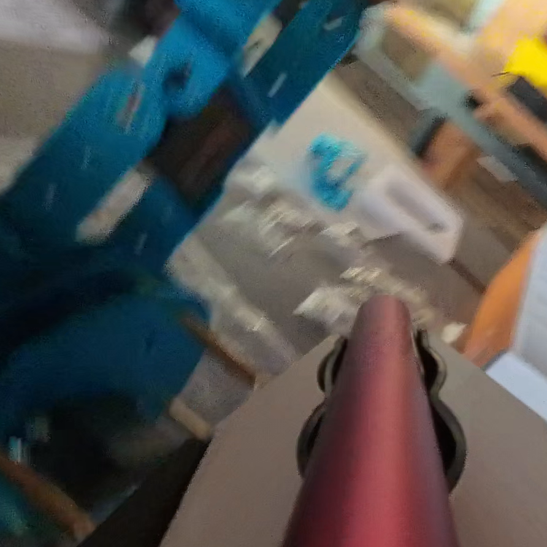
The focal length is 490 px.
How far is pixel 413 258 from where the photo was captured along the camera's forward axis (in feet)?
1.760

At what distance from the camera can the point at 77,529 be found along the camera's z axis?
131 mm

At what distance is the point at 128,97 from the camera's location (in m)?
0.188

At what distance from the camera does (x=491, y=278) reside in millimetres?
589

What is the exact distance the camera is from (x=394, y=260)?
515 mm

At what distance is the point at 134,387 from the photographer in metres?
0.198

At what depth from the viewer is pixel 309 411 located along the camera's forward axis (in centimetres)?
9.8

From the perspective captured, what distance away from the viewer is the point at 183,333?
200 mm

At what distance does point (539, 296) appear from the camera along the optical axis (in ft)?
1.434
